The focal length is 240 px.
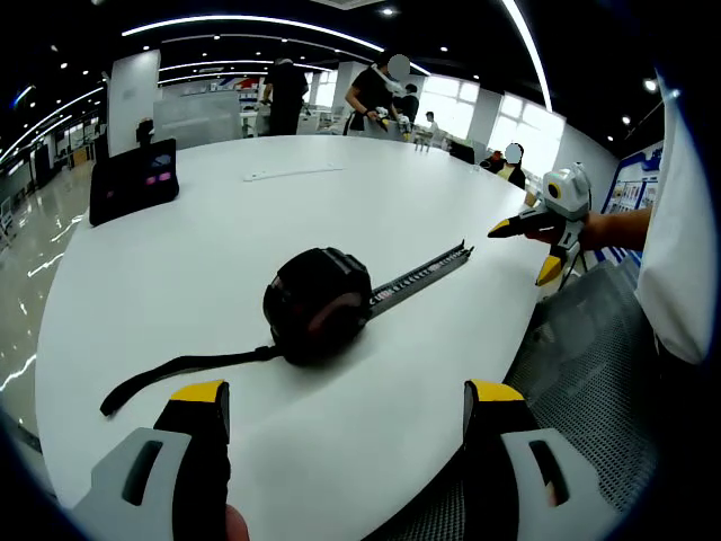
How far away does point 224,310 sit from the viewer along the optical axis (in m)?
0.216

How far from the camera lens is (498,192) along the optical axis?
0.966 m

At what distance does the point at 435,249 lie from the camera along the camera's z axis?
0.382 m

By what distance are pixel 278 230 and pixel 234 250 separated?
0.257 ft

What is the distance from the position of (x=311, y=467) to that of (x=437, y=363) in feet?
0.497

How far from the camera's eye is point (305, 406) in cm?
16.3

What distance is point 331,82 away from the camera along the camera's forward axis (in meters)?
5.103

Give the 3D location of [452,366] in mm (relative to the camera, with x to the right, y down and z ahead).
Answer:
(98, 93, 214)

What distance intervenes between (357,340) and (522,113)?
623.6 centimetres

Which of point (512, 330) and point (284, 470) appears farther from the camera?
point (512, 330)

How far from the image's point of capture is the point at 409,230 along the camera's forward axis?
417 mm

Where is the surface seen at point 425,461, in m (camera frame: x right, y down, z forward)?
(0.056, 0.147, 0.140)

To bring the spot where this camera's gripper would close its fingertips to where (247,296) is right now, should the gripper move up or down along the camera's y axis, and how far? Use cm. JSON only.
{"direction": "up", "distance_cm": 3.5}

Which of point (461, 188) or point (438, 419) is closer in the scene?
point (438, 419)

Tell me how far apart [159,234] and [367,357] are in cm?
36.1

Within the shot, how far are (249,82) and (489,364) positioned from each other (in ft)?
22.337

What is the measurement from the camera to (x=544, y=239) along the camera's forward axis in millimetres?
298

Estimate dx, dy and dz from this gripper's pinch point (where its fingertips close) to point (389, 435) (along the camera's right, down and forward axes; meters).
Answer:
(0.023, 0.067, 0.039)

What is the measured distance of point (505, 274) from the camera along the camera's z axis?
1.219 ft

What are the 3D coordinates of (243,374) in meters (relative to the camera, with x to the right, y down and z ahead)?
(-0.092, 0.083, 0.171)

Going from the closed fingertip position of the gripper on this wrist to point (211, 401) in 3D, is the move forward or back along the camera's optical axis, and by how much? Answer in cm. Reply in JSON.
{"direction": "back", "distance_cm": 3.9}

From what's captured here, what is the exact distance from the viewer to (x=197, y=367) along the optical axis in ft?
0.527

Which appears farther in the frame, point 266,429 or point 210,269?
point 210,269

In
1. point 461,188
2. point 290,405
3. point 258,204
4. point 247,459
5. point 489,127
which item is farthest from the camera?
point 489,127

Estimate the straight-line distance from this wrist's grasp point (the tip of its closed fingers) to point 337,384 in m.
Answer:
0.077

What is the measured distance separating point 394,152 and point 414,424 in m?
1.157

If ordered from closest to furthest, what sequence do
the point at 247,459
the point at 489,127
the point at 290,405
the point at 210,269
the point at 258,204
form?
the point at 247,459, the point at 290,405, the point at 210,269, the point at 258,204, the point at 489,127
